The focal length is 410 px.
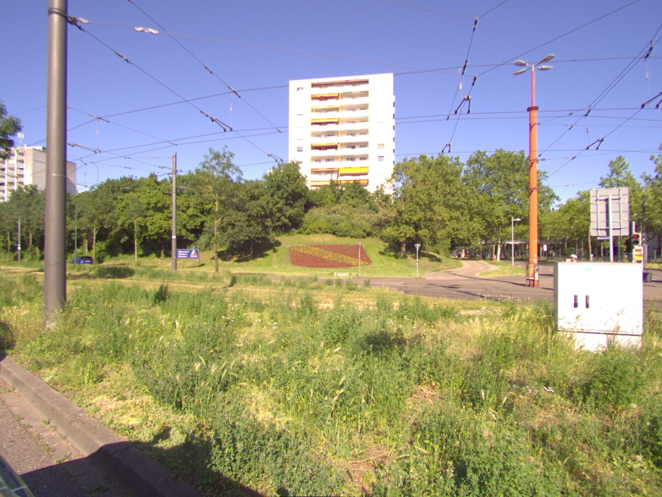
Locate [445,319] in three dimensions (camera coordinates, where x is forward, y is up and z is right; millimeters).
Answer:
(9325, -1533, 2549)

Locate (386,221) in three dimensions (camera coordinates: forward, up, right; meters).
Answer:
(53.77, 3.35, 7.17)

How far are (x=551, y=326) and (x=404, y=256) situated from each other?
41744 millimetres

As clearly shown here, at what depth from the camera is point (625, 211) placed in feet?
97.8

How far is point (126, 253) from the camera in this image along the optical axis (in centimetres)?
6438

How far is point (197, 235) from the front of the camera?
5561 centimetres

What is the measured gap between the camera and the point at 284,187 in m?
51.4

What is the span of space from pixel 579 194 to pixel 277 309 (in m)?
72.9

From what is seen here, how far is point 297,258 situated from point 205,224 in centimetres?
1595

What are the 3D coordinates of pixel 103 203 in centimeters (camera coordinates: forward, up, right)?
(3652, 394, -2068)

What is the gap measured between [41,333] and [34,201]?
5496 cm

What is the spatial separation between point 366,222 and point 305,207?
38.4 ft

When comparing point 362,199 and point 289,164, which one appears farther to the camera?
point 362,199

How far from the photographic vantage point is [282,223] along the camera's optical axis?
2055 inches

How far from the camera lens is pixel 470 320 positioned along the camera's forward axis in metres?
9.71

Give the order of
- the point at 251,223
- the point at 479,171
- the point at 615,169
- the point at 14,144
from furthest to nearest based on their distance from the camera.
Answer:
the point at 479,171
the point at 615,169
the point at 251,223
the point at 14,144

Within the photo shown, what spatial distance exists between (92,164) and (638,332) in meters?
25.7

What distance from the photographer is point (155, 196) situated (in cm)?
5275

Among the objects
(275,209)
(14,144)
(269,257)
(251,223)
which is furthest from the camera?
(275,209)

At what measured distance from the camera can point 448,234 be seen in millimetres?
46340

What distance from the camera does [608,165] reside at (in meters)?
55.9

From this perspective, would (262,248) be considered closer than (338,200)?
Yes

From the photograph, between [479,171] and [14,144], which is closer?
[14,144]
